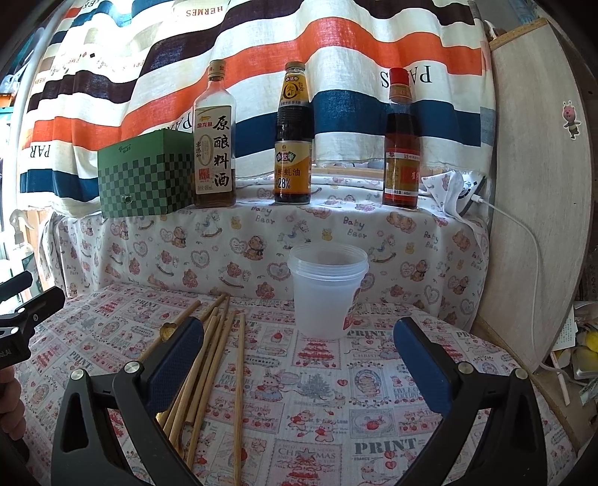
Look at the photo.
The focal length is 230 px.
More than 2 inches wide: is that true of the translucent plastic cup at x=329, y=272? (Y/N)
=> Y
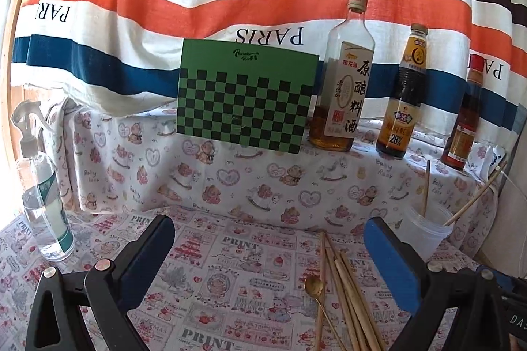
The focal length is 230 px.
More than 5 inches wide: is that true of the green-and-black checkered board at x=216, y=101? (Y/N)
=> N
